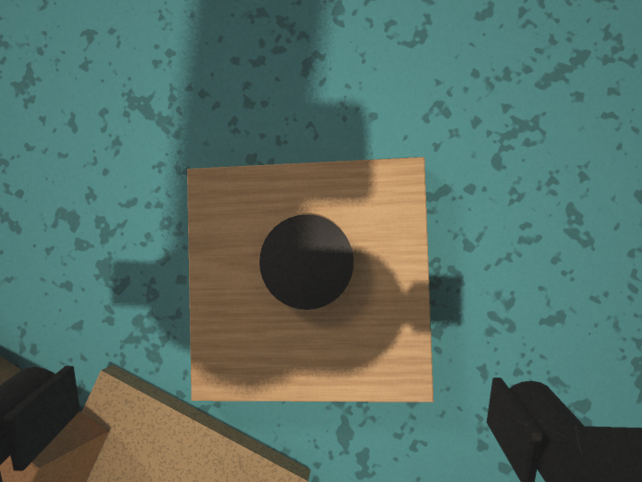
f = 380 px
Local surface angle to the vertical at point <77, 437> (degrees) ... 0°
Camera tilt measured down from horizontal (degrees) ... 85°
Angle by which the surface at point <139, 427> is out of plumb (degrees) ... 90°
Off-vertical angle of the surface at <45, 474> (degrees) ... 8°
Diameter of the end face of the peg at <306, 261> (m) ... 0.04 metres
